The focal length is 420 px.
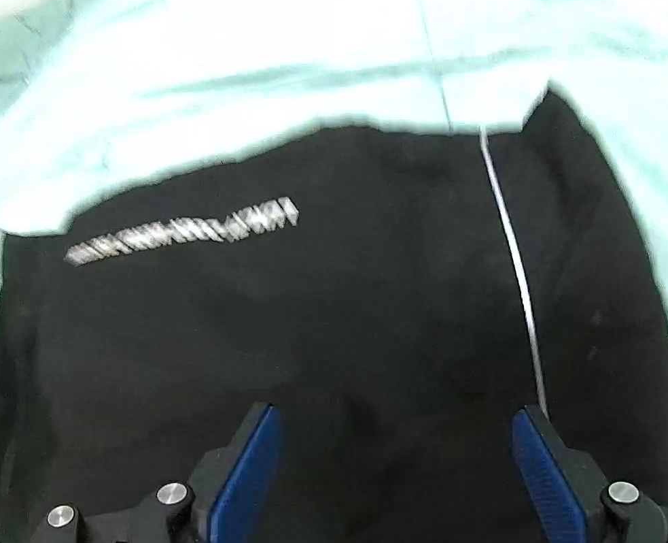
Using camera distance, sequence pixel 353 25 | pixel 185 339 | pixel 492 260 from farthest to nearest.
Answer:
pixel 353 25 → pixel 185 339 → pixel 492 260

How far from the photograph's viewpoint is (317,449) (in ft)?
0.599

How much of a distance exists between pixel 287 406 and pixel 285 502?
47 mm

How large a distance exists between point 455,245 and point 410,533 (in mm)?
139

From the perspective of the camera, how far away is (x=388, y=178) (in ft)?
0.754

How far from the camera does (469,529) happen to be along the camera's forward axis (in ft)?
0.485

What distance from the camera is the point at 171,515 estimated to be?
2.72 inches

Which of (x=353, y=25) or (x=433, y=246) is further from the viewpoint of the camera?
(x=353, y=25)

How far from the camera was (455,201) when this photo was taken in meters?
0.211

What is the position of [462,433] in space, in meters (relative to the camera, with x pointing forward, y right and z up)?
(0.168, 0.055, -0.071)

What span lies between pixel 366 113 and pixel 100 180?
29.3cm

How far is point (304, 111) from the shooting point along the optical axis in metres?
0.324

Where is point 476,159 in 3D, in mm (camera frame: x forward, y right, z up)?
(216, 77, 63)

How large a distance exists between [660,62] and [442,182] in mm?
209

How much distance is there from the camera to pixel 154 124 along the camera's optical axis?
39.2 centimetres

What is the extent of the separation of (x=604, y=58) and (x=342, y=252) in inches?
9.52

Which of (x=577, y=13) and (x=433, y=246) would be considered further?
(x=577, y=13)

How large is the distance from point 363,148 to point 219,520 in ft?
0.703

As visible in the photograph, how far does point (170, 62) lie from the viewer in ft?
1.385

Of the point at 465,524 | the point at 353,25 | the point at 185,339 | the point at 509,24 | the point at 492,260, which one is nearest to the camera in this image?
the point at 465,524

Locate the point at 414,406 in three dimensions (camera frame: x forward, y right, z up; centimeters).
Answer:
(18.0, 3.5, -6.1)

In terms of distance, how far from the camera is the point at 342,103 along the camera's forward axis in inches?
12.35
